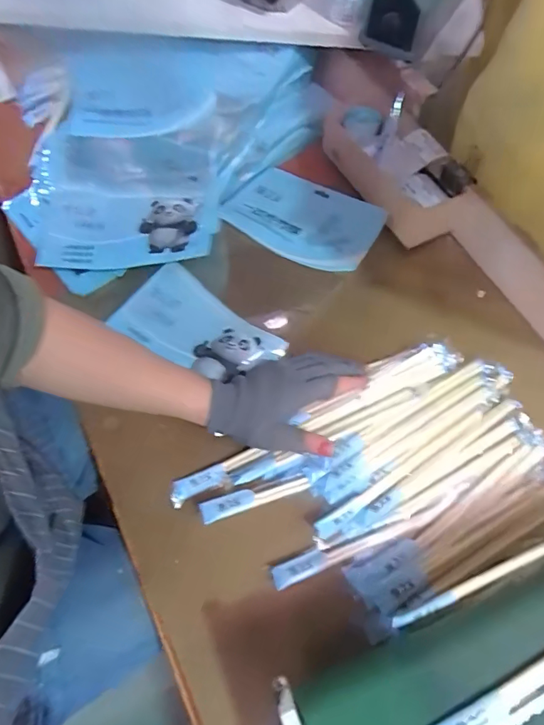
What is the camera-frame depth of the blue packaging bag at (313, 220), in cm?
61.7
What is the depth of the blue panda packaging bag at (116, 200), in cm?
59.5
